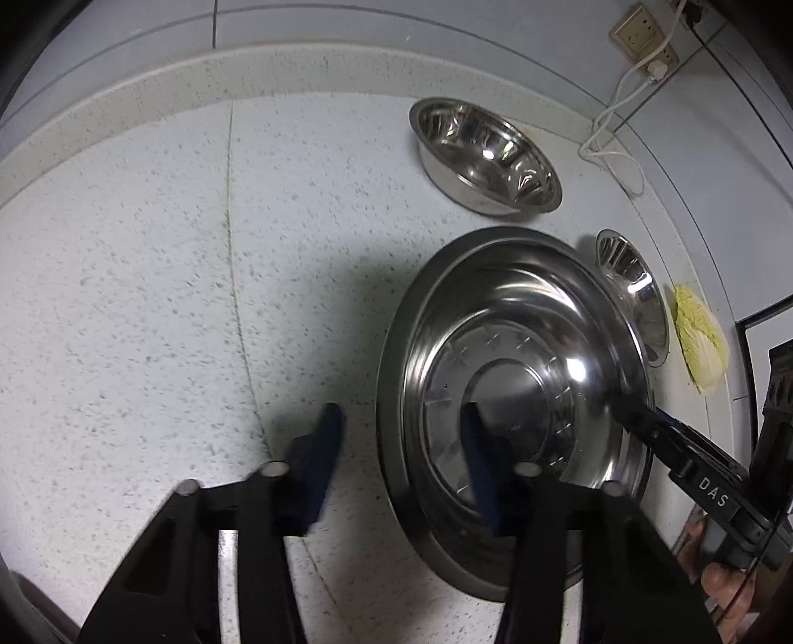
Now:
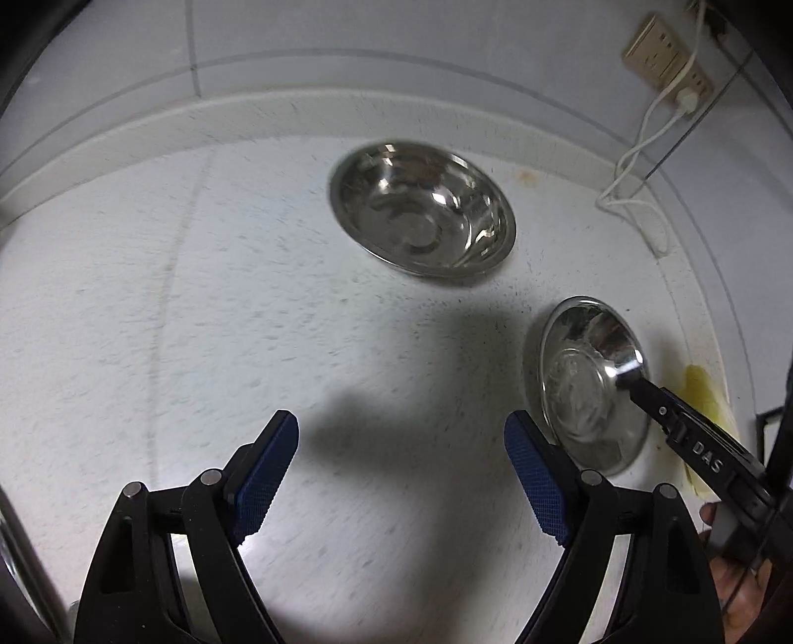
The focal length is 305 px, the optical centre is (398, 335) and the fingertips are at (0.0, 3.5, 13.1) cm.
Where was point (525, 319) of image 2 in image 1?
[570, 250]
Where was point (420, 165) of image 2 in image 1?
[474, 122]
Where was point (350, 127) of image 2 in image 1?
[379, 84]
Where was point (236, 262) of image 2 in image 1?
[315, 209]
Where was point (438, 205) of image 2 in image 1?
[486, 159]
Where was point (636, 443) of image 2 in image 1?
[662, 343]
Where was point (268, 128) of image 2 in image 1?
[292, 83]
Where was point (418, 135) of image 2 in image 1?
[440, 94]
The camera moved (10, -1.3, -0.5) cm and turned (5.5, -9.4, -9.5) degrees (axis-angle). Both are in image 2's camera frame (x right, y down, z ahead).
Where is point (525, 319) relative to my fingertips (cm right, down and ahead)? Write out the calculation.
Match in image 1: (570, 250)
Lens distortion: too large to triangulate
Depth by eye ≈ 21.3 cm
Right of the camera ≈ 9.4 cm
Down from the camera ≈ -1.2 cm
From the fingertips = (right, down, depth) - fingertips = (9.4, -1.2, 21.3) - (0.0, 3.5, 13.1) = (9.4, -4.7, 8.2) cm
Would the fingertips close on that exact spot? no
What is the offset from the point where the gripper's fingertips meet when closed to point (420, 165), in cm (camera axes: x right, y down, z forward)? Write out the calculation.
Match in image 1: (474, 122)
Lens distortion: too large to triangulate
Depth by eye ≈ 19.9 cm
Right of the camera ≈ 1.6 cm
Down from the camera ≈ -12.5 cm
From the fingertips = (right, down, depth) - fingertips = (1.6, -12.5, 19.9) - (0.0, 3.5, 13.1) = (1.6, -16.0, 6.8) cm
Would the fingertips close on that exact spot? no
